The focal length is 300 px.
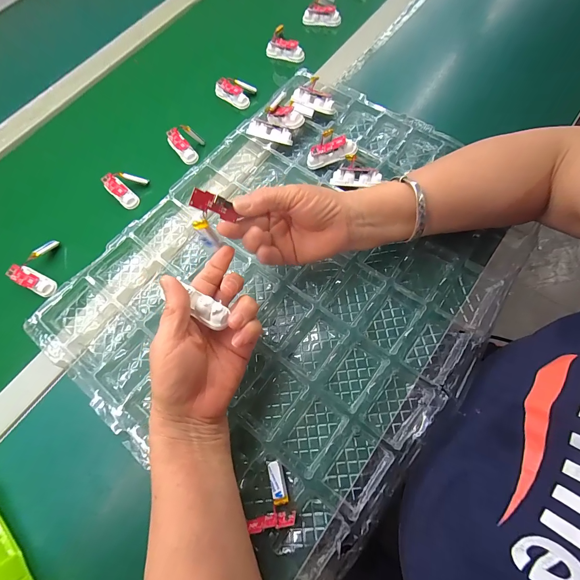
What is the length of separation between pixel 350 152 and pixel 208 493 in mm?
376

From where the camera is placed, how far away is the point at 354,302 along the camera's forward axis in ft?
1.059

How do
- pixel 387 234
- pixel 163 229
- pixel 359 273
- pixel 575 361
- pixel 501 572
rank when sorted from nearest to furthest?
pixel 501 572 < pixel 575 361 < pixel 387 234 < pixel 359 273 < pixel 163 229

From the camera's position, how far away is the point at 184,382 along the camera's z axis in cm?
21.8

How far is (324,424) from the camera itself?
280 millimetres

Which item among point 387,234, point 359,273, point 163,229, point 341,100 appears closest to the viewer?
point 387,234

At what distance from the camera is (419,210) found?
27.1 cm

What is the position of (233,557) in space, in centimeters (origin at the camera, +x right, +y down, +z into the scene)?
(-4.1, 19.4, 21.6)

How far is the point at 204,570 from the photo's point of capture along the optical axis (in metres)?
0.196

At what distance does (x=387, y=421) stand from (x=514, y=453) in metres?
0.093

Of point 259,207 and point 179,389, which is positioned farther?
point 259,207

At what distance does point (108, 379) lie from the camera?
305 millimetres

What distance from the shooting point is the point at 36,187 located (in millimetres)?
486

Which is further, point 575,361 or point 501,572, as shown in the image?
point 575,361

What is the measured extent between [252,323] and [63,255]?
313mm

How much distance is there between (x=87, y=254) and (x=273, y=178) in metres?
0.409

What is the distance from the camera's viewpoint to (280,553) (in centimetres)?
24.6

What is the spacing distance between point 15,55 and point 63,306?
0.548 metres

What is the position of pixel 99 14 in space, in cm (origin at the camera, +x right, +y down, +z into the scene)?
(-34.8, -50.2, 54.3)

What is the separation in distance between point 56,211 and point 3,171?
0.082 m

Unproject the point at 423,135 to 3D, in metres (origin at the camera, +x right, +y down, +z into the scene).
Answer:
(0.169, -0.197, 0.379)

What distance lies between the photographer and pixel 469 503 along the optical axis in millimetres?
217

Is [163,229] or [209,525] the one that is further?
[163,229]
